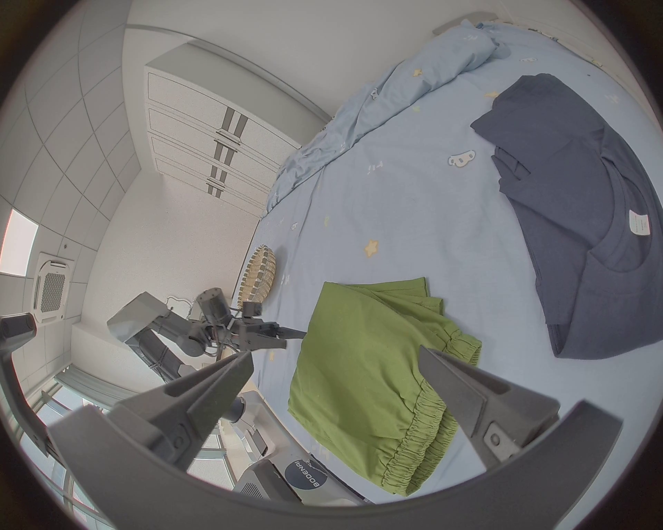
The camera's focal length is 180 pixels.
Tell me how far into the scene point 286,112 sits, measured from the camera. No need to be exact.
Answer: 115 cm
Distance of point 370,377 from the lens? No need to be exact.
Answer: 20 cm
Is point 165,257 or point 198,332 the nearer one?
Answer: point 198,332
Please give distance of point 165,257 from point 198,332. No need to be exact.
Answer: 302 cm
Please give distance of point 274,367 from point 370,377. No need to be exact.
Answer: 36 cm
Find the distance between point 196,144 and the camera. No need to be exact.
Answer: 123 cm
